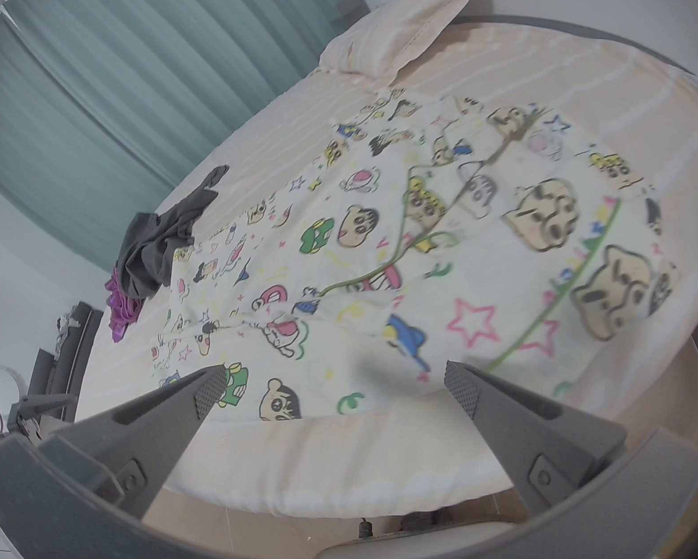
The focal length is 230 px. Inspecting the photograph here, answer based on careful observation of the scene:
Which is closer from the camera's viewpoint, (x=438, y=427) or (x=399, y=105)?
(x=438, y=427)

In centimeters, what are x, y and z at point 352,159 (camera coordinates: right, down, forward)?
(0.6, -15.9, 28.4)

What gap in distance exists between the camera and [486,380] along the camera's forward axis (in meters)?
0.073

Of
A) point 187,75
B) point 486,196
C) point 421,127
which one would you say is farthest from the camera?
point 187,75

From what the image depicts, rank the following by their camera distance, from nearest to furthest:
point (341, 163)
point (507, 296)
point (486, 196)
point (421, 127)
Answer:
point (507, 296) < point (486, 196) < point (421, 127) < point (341, 163)

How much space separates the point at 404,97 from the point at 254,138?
0.573m

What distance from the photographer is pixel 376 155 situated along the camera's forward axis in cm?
25.7

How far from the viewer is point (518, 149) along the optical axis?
0.169 metres

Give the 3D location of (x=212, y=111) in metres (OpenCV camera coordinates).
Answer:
(-0.877, -1.071, 1.095)

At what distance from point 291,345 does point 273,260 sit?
11.8 cm

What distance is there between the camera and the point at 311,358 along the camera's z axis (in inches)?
6.64

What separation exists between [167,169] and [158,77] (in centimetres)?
65.9

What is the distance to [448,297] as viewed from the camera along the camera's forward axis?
0.135 metres

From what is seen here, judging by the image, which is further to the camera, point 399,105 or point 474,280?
point 399,105

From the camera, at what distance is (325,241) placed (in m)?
0.242

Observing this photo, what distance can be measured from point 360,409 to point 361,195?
7.93 inches

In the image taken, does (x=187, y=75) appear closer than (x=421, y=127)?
No

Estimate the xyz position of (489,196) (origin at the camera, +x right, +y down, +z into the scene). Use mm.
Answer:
(115, -64, 163)

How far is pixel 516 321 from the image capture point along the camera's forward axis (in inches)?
4.44

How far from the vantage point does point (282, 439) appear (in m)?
0.158

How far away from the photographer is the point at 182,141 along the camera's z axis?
1.163 metres

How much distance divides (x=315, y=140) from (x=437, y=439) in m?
0.452

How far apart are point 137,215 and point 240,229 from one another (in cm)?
45.1
